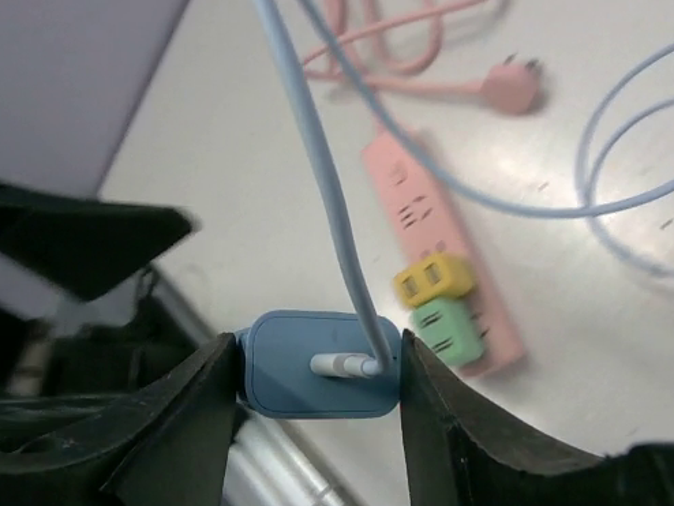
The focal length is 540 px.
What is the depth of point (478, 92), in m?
0.406
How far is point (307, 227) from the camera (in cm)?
49.8
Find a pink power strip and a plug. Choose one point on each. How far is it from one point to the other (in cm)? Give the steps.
Pink power strip: pixel (425, 218), depth ≈ 39.9 cm
Plug: pixel (512, 82), depth ≈ 36.8 cm
Gap across the image ≈ 10.7 cm
Depth gap = 39.9 - 36.8 = 3.1 cm
Total distance = √(gap across the image² + depth gap²) = √(10.7² + 3.1²) = 11.1 cm
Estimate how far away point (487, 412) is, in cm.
9.1
